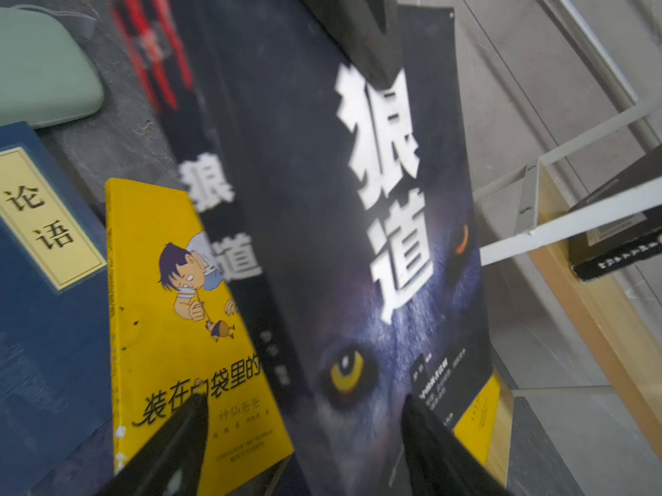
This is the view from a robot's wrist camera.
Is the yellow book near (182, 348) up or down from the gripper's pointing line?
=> Down
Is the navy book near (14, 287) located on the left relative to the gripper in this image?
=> Yes
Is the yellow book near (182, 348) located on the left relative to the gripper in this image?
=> Yes
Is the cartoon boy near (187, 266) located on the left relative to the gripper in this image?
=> Yes
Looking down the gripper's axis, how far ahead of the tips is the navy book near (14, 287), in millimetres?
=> About 77 millimetres
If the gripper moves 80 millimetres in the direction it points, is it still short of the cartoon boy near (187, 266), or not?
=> Yes
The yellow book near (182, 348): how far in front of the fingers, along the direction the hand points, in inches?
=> About 3.3 inches
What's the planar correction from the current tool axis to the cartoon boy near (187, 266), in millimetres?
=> 90 millimetres to the left, 26 millimetres down
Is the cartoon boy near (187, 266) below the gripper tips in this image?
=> No
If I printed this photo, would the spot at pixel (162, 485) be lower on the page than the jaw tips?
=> Yes
